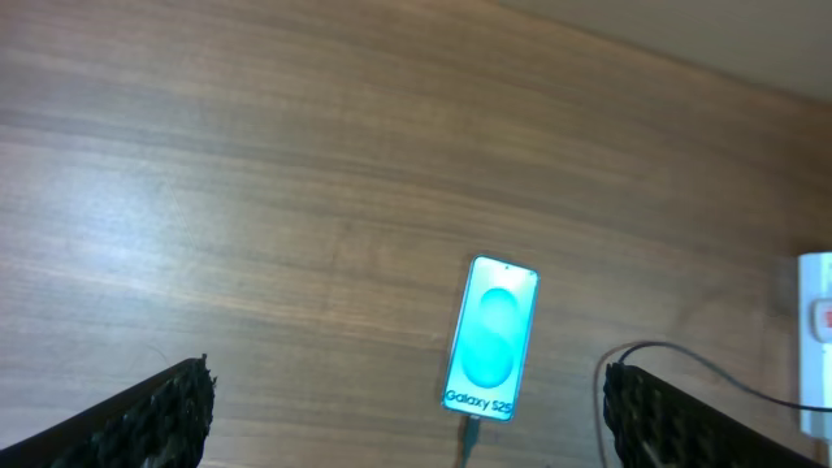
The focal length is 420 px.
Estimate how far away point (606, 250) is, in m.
0.452
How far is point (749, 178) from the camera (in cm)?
50.9
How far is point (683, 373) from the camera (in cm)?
44.3
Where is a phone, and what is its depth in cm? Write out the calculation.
Pixel: (489, 349)
Opposite edges: (475, 414), (508, 262)
Size in the image = √((508 - 475)² + (414 - 262)²) = 156 px
Real size ≈ 14.6 cm
Depth = focal length · real size / size in the image = 420 · 14.6 / 156 = 39.3 cm
